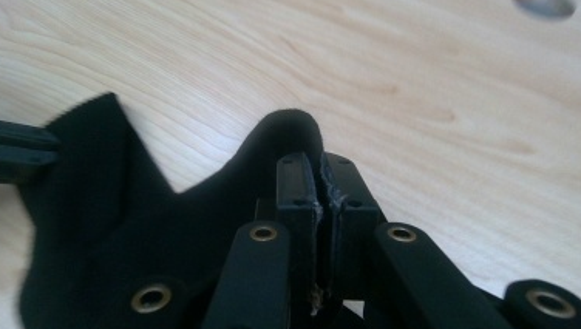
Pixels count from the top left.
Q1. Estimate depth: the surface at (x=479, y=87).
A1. 24.2 cm

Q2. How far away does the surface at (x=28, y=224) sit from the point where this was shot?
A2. 17.9 cm

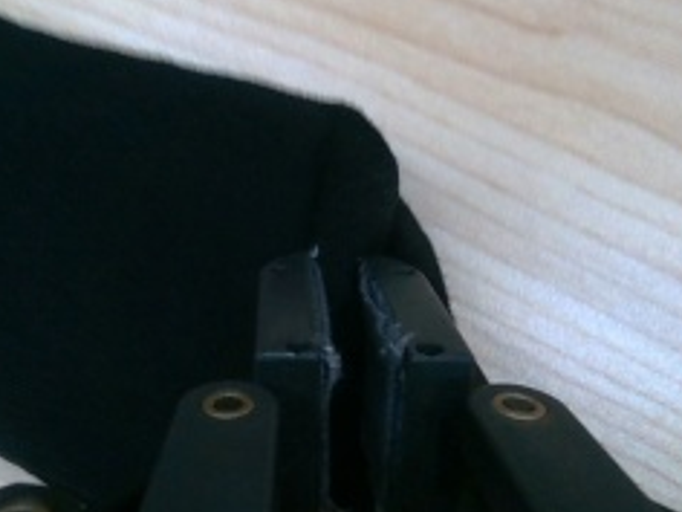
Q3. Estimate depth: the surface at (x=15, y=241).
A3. 10.7 cm

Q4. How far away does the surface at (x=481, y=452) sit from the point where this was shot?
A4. 6.7 cm

